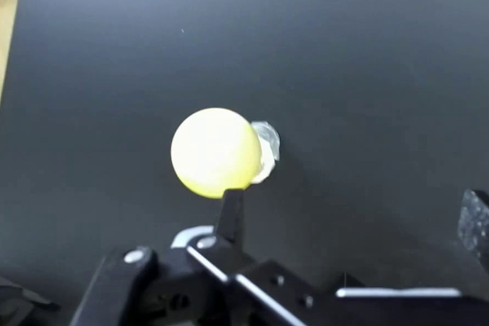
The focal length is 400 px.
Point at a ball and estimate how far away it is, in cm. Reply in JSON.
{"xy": [216, 152], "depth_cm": 31.7}
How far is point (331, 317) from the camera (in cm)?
7.8
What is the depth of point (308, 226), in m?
0.510
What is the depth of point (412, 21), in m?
0.415
